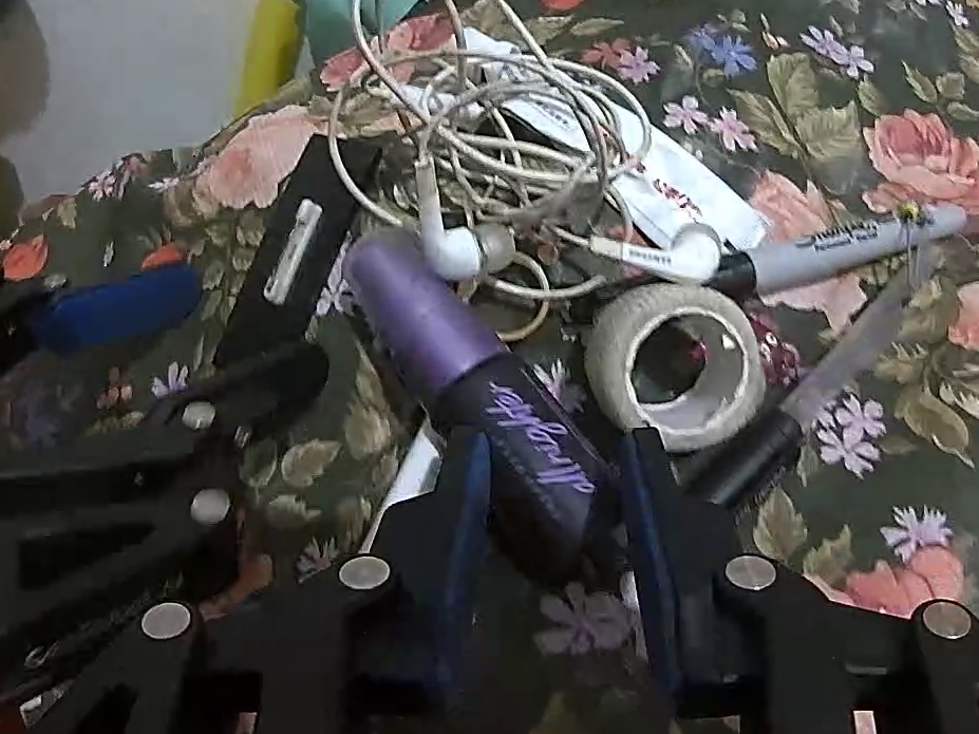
Input: In the camera image, which one lacks the other on its right side: the purple tube or the tape roll?
Output: The tape roll
Input: Asked which side of the tape roll the purple tube is on, which answer would be the truth, left or right?
Output: Left
